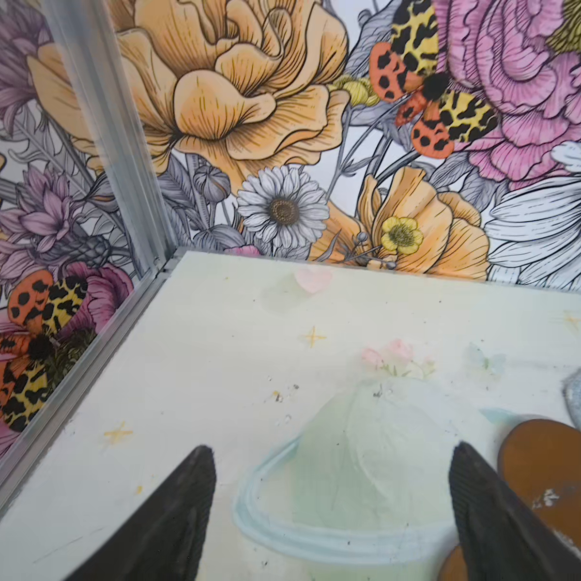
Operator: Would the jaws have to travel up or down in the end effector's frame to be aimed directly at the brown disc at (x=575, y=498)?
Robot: Down
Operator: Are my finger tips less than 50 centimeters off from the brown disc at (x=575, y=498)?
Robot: Yep
